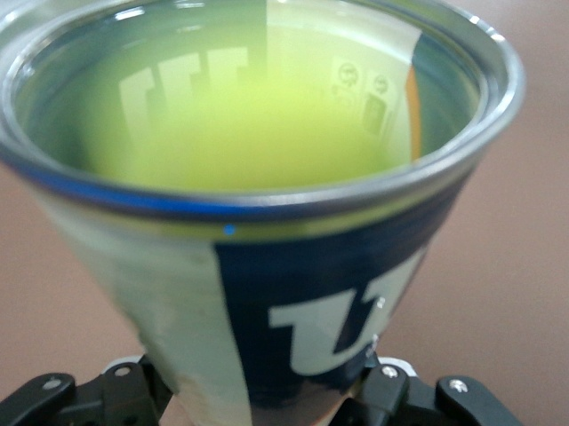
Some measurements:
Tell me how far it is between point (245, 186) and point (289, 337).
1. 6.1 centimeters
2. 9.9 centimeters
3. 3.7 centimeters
2. 9.9 centimeters

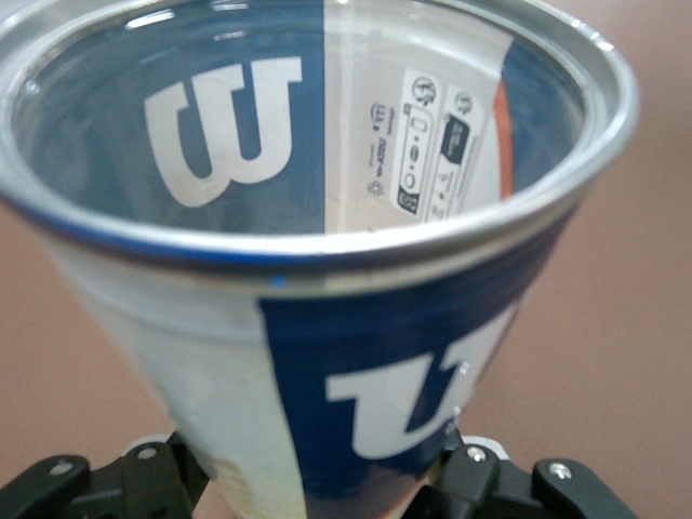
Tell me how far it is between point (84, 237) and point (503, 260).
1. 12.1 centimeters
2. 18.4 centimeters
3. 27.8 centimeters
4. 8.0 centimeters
4. 8.0 centimeters

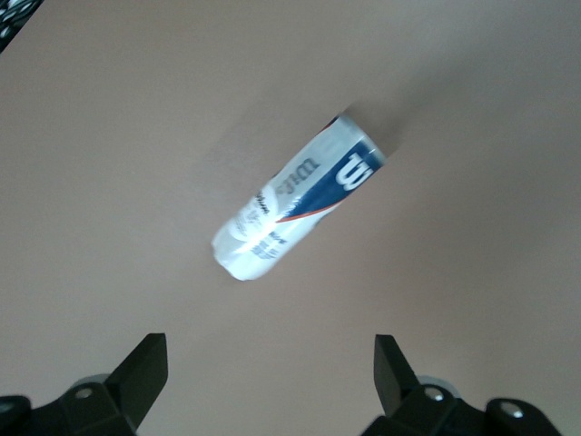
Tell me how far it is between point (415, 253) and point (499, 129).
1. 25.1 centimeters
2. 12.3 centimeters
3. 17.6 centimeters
3. 17.6 centimeters

